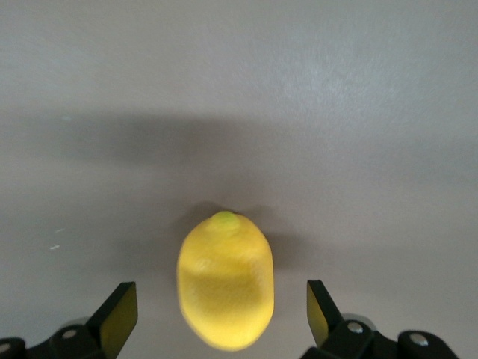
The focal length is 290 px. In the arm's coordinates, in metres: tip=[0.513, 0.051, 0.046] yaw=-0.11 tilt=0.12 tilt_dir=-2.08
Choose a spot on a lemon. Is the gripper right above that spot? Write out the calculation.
Lemon: at (225, 280)
Where the gripper would land: (221, 286)
Error right in the image ≈ 0.003 m
Error up in the image ≈ 0.003 m
Image right, in the arm's axes = (cos(yaw), sin(yaw)) = (cos(-0.11), sin(-0.11)) = (0.994, -0.110)
Image up, in the arm's axes = (-sin(yaw), cos(yaw)) = (0.110, 0.994)
Move = error right * image right + error up * image up = 0.003 * (0.994, -0.110) + 0.003 * (0.110, 0.994) = (0.003, 0.003) m
Target = tip + move = (0.513, 0.051) + (0.003, 0.003) = (0.516, 0.054) m
Distance to move = sqrt(0.003^2 + 0.003^2) = 0.004 m
Lined up (within 0.02 m)? 0.004 < 0.02, so yes
